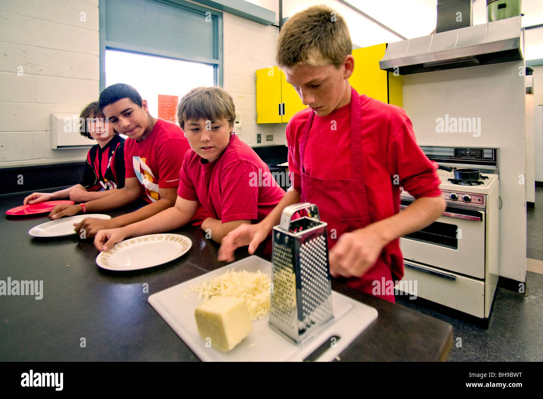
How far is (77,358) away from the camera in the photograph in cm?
56

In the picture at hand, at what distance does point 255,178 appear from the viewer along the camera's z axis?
1205 mm

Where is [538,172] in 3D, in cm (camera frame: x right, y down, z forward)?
(527, -54, 580)

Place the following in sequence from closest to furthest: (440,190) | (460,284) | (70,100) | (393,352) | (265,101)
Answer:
(393,352) → (440,190) → (460,284) → (70,100) → (265,101)

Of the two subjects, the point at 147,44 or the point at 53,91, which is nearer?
the point at 53,91

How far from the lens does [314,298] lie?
23.6 inches

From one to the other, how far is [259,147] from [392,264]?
3.11 meters

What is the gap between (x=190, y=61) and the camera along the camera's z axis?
3.31m

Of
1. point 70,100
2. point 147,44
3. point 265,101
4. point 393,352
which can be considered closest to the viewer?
point 393,352

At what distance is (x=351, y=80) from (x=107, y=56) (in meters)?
2.28

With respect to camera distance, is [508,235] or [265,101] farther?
[265,101]

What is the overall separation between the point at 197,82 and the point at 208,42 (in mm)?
466

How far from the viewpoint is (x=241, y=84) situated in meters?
3.75

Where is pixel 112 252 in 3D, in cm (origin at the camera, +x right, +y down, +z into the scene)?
(-58, 19, 107)

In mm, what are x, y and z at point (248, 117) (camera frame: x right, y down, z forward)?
(-303, -1092, 3912)

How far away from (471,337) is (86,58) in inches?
141

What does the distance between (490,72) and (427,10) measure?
4.28 meters

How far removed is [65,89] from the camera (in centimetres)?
241

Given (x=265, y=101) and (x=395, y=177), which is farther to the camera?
(x=265, y=101)

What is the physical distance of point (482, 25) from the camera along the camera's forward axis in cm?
203

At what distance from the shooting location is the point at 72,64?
241cm

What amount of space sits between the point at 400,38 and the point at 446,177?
5.11 meters

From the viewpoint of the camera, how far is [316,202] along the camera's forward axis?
1.08 meters
